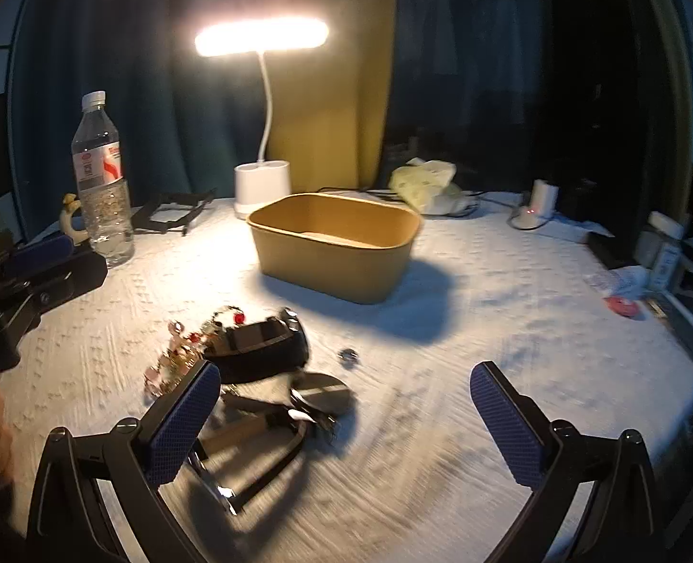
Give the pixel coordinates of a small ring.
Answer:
[349, 355]

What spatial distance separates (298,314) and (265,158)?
382 millimetres

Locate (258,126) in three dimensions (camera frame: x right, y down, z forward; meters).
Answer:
(-0.164, -0.288, 0.475)

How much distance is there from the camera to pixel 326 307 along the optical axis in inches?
9.83

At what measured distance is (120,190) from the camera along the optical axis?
0.27 m

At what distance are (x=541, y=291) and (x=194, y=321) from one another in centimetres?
34.5

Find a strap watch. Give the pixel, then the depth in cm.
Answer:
(248, 450), 13.5 cm

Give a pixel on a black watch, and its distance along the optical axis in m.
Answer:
(265, 346), 0.155 m

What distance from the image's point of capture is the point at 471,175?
60.7 centimetres

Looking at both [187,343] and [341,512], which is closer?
[341,512]

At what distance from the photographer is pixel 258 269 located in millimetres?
300

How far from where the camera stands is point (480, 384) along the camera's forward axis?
3.91 inches

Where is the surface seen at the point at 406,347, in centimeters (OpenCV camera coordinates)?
(4.4, 4.9, 21.1)

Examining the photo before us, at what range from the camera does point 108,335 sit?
0.637 feet

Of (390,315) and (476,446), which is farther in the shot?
(390,315)

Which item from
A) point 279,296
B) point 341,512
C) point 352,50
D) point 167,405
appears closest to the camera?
point 167,405

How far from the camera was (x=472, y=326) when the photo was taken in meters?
0.23

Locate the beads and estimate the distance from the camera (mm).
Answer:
(175, 353), 184 mm

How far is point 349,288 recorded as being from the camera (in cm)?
24.9

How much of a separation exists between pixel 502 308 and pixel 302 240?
192 millimetres

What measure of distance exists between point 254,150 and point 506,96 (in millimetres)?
593
